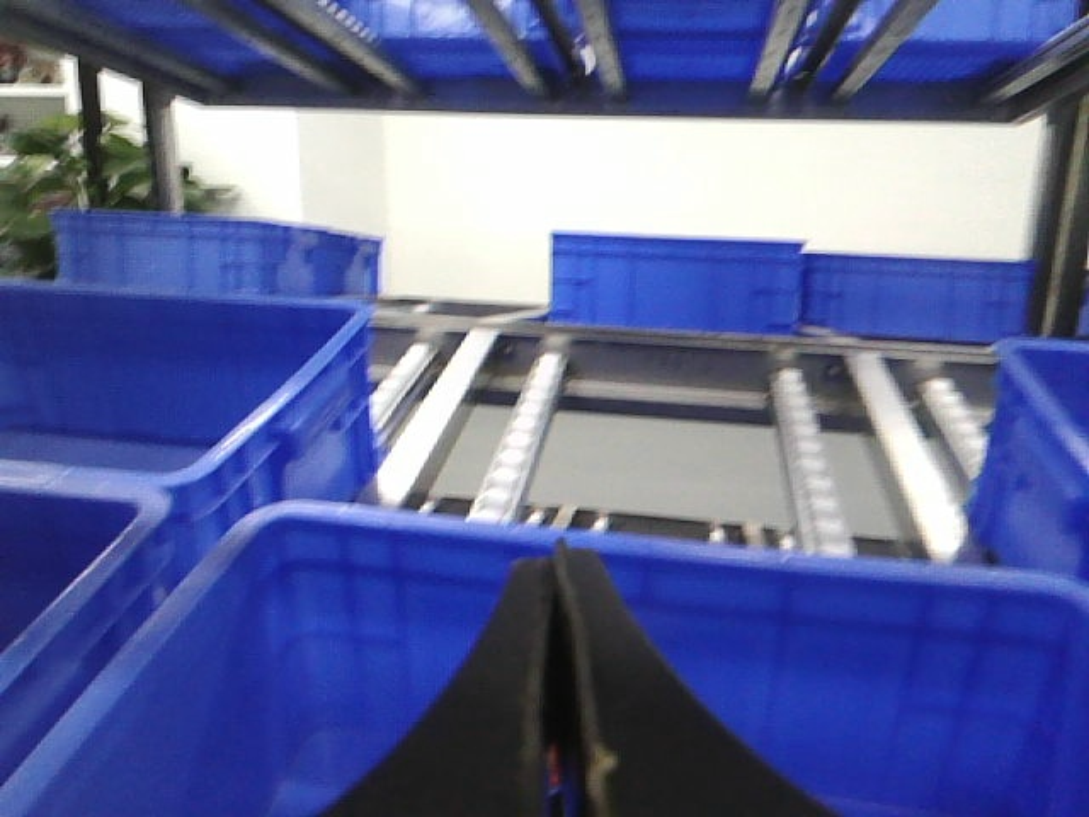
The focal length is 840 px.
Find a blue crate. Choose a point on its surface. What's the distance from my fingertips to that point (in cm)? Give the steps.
Where the fingertips would meet: pixel (560, 619), depth: about 11.7 cm
Blue crate: pixel (701, 285), depth: about 147.1 cm
Forward = object depth - fingertip depth = 147.1 - 11.7 = 135.4 cm
Right of the fingertips: about 28.3 cm
Down from the fingertips: about -21.4 cm
Total distance = sqrt(forward^2 + right^2 + down^2) = sqrt(135.4^2 + 28.3^2 + (-21.4)^2) = 140.0 cm
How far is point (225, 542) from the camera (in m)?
0.432
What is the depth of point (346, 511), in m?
0.456
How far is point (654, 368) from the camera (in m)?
1.118
